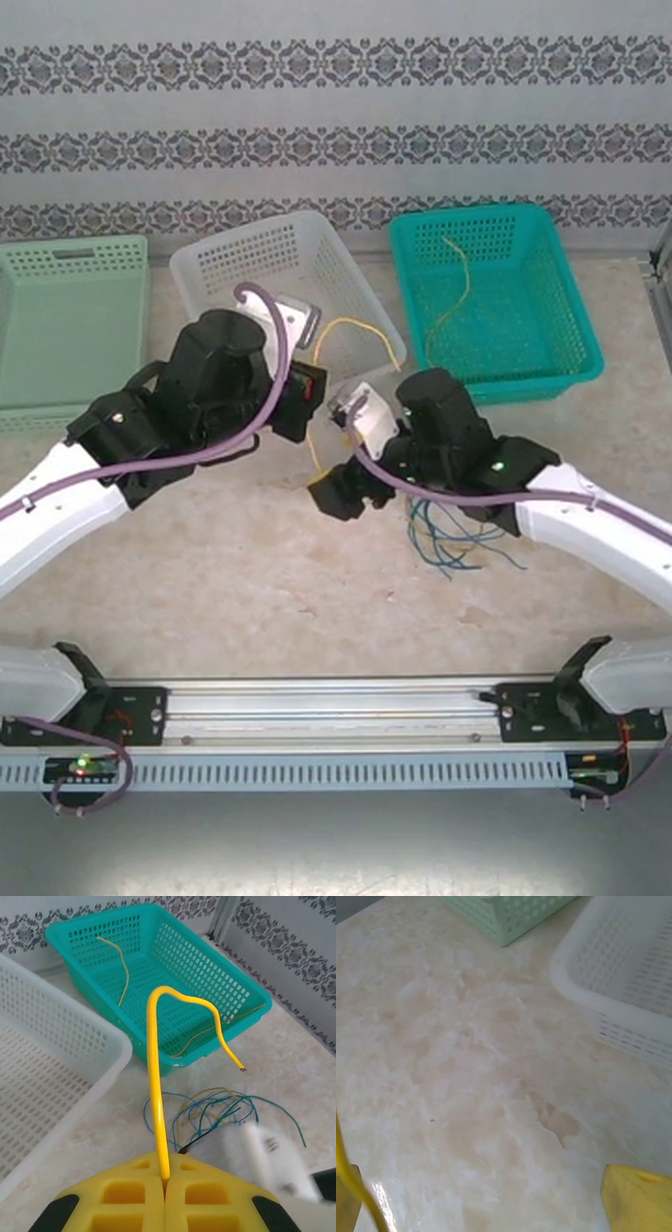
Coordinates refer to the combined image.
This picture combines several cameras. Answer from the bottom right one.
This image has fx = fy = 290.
**How far does point 387,928 lie from the point of view of this shot?
A) 22.7 cm
B) 97.5 cm
C) 47.1 cm
D) 11.0 cm**
C

**How far does point 338,1093 lie from the point of view of this shot?
A) 32.7 cm
B) 69.4 cm
C) 15.4 cm**
A

**How far does point 639,966 lie from the point of view of this shot?
A) 182.9 cm
B) 60.0 cm
C) 34.4 cm
D) 104.8 cm**
C

